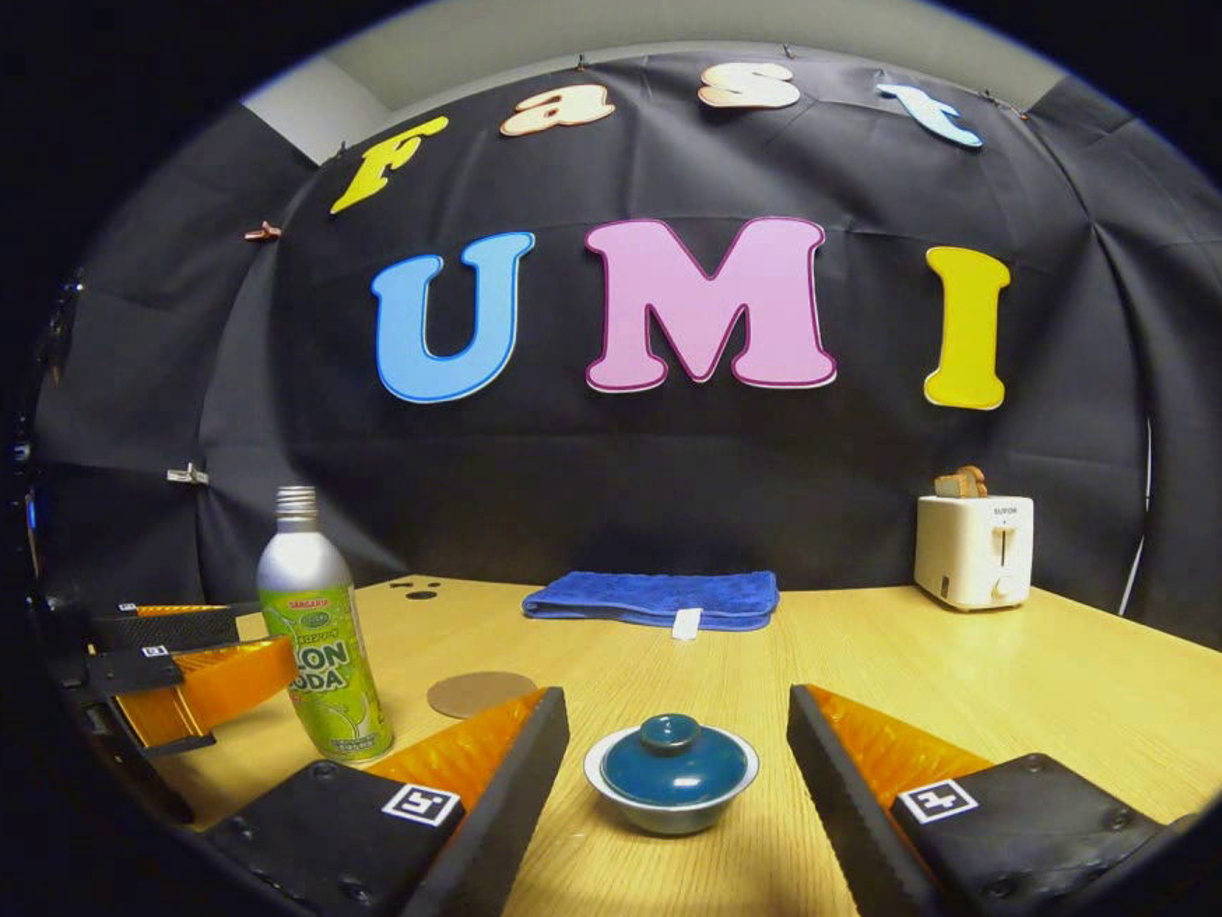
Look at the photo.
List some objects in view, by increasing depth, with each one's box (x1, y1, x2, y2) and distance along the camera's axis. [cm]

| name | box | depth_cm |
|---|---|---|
| blue lidded bowl | [584, 713, 758, 835] | 16.1 |
| round brown coaster | [426, 671, 537, 719] | 33.3 |
| white toaster | [914, 496, 1033, 611] | 51.8 |
| pink letter M | [586, 217, 836, 393] | 60.7 |
| blue towel | [523, 572, 777, 630] | 60.7 |
| orange letter | [924, 246, 1009, 410] | 61.6 |
| blue letter U | [371, 232, 534, 404] | 65.3 |

